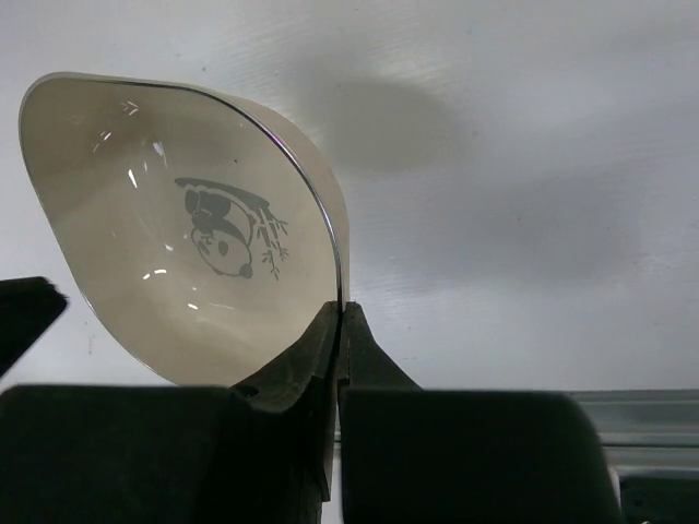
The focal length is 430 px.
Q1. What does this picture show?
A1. A dark gripper holds the rim of a cream bowl with a grey panda design inside, above a whitish surface.

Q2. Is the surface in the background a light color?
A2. Yes, the surface is whitish.

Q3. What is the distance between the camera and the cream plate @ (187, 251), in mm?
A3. 207 mm

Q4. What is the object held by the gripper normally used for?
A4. Holding or serving food

